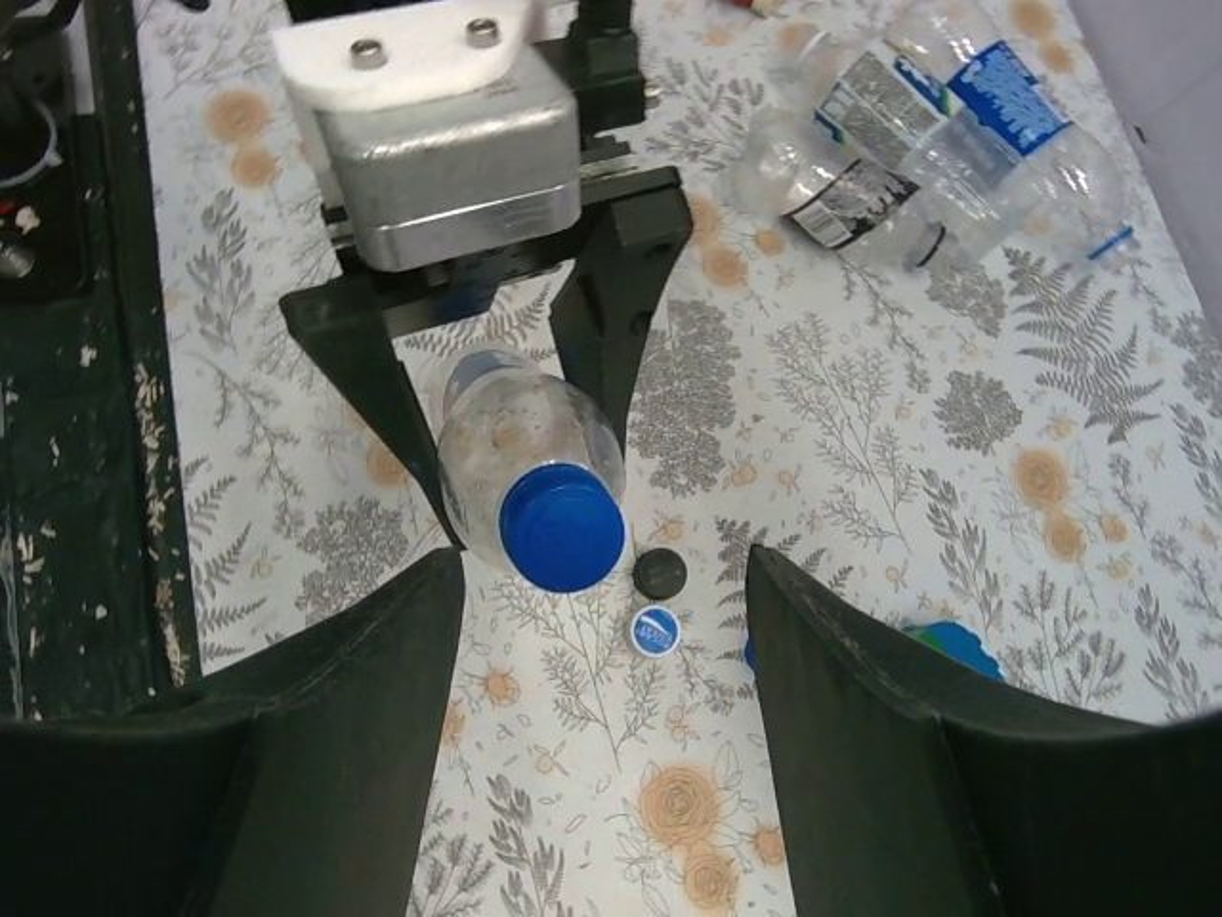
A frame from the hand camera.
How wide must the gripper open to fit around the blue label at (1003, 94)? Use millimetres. about 44 mm
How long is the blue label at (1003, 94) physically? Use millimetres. about 73 mm
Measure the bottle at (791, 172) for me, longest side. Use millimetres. about 141 mm
